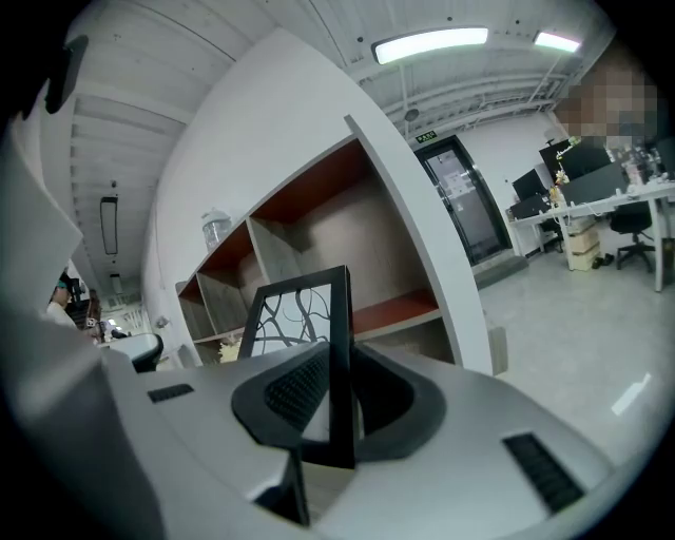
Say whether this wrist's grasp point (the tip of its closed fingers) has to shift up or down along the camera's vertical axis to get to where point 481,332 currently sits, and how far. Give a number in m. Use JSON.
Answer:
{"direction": "down", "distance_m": 0.086}

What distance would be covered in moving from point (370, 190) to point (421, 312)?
26.1cm

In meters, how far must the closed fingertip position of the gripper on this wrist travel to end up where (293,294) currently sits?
0.059

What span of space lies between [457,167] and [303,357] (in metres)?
3.452

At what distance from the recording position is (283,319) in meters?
0.137

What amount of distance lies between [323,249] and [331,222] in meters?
0.067

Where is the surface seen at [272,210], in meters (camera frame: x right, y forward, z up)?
(-0.138, 0.299, 0.117)

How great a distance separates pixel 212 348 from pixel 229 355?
46.9cm

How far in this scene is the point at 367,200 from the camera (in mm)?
324

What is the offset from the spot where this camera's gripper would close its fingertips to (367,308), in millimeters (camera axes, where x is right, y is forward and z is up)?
(65, 226, -35)

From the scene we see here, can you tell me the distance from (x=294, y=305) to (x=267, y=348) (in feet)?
0.156

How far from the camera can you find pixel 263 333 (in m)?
0.135

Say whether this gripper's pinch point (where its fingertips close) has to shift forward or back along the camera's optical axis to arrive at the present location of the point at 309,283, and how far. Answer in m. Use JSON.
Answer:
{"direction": "forward", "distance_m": 0.037}

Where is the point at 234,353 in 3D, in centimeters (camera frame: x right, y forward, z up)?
(-22.0, 27.2, -18.0)

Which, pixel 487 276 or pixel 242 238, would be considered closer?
pixel 242 238

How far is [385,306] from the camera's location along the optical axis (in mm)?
296

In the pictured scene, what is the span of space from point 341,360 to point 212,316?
481 millimetres

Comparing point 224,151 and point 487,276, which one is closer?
point 224,151

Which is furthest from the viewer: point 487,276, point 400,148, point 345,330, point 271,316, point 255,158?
point 487,276

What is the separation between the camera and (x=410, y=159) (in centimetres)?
27.8

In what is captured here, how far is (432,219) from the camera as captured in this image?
27.7cm

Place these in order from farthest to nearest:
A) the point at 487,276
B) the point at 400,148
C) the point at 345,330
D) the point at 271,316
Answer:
the point at 487,276, the point at 400,148, the point at 271,316, the point at 345,330

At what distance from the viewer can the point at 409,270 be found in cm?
30.7

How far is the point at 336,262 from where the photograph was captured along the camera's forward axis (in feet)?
1.192

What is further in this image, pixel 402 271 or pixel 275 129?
pixel 275 129

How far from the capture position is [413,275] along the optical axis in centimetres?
30.5

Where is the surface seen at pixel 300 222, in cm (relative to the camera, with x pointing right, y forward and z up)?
(-10.2, 38.9, 11.6)
